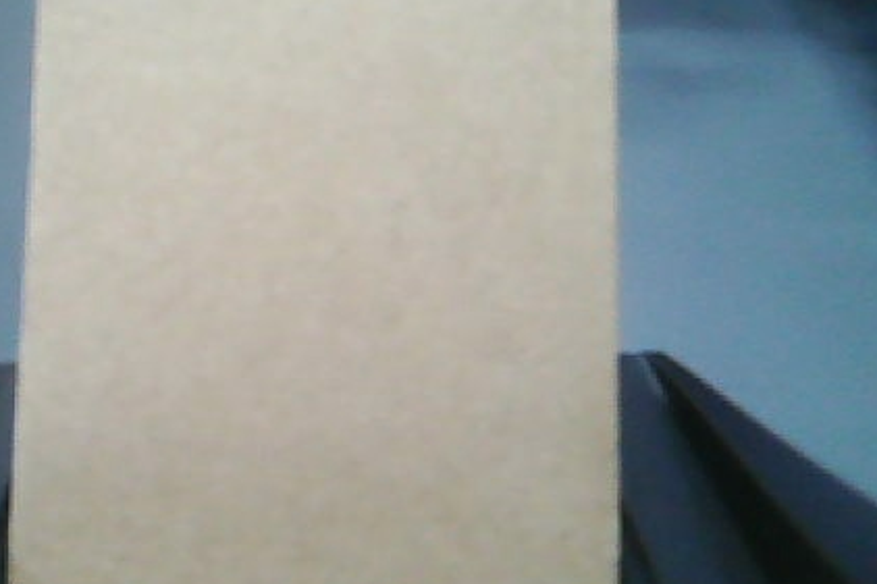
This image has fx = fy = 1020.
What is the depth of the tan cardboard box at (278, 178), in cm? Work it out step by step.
True span ≈ 4.7 cm
Opposite edges: (30, 178), (616, 178)
Span in pixels = 616 - 30 = 586 px
Depth = focal length * true span / span in pixels = 1020 * 4.7 / 586 = 8.2 cm
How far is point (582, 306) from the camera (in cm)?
8.1
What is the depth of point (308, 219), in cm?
8.1
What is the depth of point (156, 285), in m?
0.081
